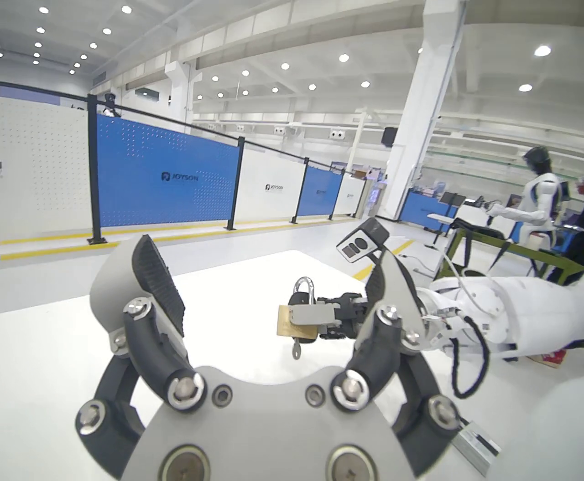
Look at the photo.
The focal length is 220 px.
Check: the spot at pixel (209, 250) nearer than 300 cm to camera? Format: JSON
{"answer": true}
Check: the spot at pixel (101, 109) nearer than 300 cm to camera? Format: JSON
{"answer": true}
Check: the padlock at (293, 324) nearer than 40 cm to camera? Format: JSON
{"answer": true}
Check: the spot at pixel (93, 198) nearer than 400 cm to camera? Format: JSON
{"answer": true}
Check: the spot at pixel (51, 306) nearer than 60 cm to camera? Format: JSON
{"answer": true}
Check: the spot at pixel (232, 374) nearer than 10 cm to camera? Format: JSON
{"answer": false}
